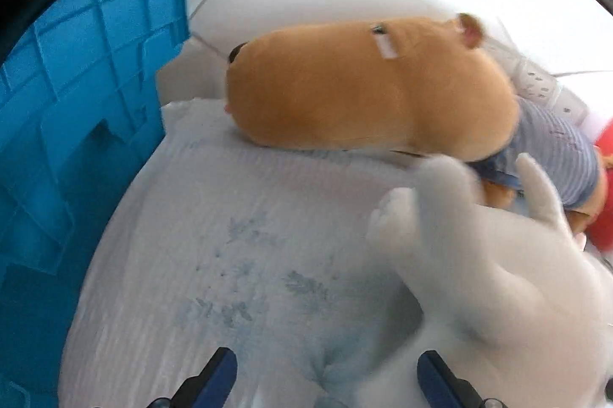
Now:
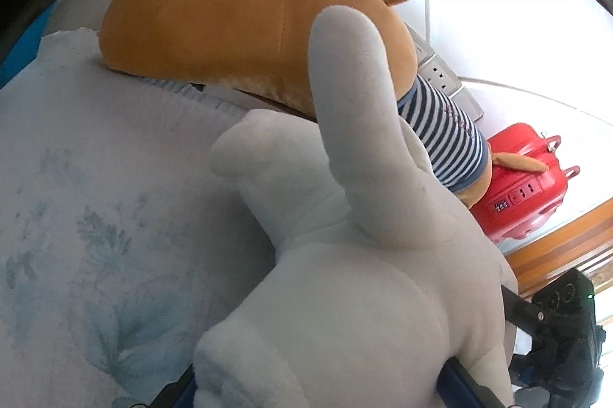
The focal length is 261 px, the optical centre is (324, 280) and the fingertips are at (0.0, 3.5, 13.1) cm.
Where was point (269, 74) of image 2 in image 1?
[404, 140]
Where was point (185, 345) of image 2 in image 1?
[369, 363]
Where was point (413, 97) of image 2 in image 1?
[520, 126]
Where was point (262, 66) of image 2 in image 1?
[396, 135]
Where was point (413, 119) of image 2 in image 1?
[525, 150]
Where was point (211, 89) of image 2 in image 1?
[355, 150]
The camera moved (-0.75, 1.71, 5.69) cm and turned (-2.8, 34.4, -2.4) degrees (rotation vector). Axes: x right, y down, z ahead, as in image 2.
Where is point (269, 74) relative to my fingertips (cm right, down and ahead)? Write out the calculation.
Match in image 1: (404, 140)
Lens distortion: too large to triangulate
Estimated depth ≈ 15.7 cm
Right of the camera ≈ -4.4 cm
Down from the camera ≈ -16.7 cm
Offset = (right, down, depth) - fingertips = (-4.4, -16.7, 15.7) - (0.0, 3.5, 13.1) = (-4.4, -20.2, 2.6) cm
Would closing now pinch that exact spot? no
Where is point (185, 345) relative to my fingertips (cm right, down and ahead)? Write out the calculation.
Match in image 1: (369, 363)
Lens distortion: too large to triangulate
Estimated depth ≈ 11.1 cm
Right of the camera ≈ -6.7 cm
Down from the camera ≈ 3.2 cm
Offset = (right, down, depth) - fingertips = (-6.7, 3.2, 11.1) - (0.0, 3.5, 13.1) = (-6.7, -0.3, -2.0) cm
Would closing now pinch that exact spot? no
